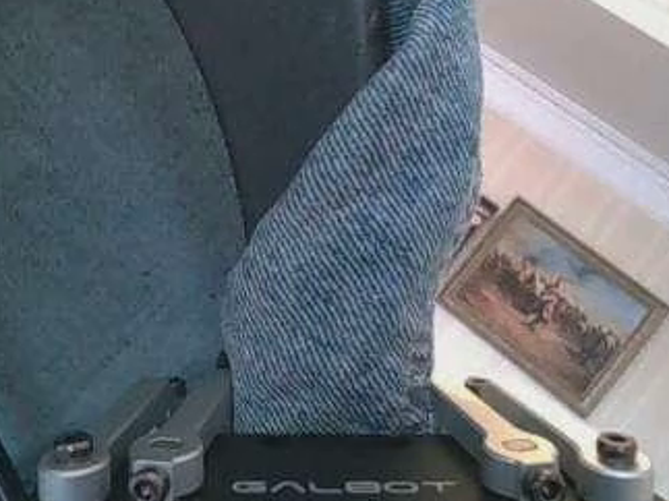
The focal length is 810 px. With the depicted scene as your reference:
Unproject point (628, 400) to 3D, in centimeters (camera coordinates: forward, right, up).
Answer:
(362.8, 125.7, -63.7)

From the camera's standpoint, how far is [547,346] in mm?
3681

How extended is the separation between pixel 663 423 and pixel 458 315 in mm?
959

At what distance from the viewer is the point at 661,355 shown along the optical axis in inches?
143.38

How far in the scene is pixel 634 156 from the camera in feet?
12.277

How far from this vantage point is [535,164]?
3.797 meters

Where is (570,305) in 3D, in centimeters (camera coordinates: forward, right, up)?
(369.8, 104.0, -23.5)

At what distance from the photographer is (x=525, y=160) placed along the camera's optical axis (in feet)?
12.479

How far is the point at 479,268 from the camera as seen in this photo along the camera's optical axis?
12.316ft

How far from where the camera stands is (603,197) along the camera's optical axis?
3751mm

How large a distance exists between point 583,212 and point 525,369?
0.760 m

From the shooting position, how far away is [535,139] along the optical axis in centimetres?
381.4

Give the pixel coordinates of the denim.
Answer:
[338,297]
